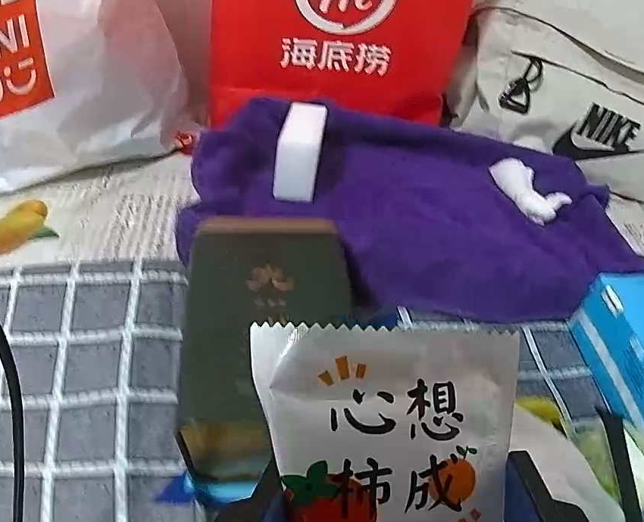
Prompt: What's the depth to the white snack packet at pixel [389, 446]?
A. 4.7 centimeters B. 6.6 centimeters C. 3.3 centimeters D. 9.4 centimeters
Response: D

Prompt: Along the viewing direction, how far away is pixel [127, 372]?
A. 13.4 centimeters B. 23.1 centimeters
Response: B

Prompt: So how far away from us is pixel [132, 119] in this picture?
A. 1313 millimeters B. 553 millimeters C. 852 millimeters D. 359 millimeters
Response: D

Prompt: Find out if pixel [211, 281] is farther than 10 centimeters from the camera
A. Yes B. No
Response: A

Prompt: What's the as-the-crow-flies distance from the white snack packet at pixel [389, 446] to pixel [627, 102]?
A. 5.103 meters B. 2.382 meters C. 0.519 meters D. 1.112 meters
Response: C

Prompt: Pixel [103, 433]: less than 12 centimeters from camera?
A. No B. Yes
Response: A

